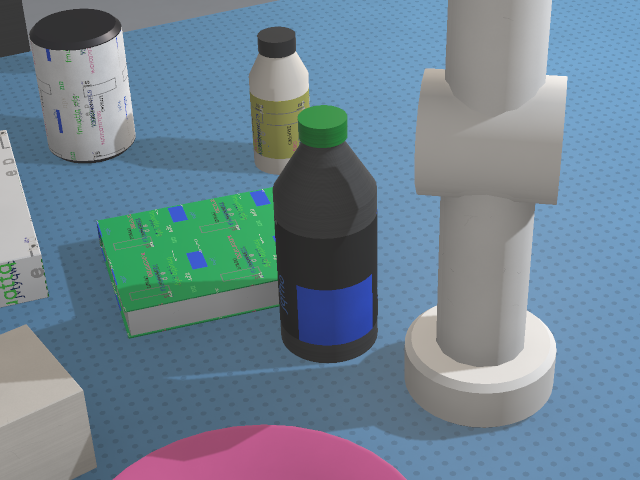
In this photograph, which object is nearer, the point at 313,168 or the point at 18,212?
the point at 313,168

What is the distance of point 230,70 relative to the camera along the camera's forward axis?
1.174 metres

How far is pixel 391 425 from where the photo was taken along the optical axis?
30.00 inches

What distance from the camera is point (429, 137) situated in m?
0.664

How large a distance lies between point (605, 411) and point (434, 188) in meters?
0.194

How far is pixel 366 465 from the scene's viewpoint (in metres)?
0.710

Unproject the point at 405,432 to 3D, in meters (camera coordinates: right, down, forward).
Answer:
(0.052, 0.117, 0.757)

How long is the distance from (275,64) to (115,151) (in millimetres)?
165

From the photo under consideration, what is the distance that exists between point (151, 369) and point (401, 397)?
165mm

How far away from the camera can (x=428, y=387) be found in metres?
0.754

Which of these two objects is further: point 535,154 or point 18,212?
point 18,212

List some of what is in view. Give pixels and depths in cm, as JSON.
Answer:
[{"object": "can", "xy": [83, 85], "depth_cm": 99.3}]

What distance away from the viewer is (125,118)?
103.4cm

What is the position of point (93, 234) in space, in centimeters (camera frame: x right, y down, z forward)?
(-17.3, -0.4, 94.8)

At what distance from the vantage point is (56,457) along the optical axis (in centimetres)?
71.6

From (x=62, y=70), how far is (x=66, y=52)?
0.055 ft

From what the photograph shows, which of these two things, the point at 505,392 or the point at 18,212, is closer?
the point at 505,392

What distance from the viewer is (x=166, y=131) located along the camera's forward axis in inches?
42.49
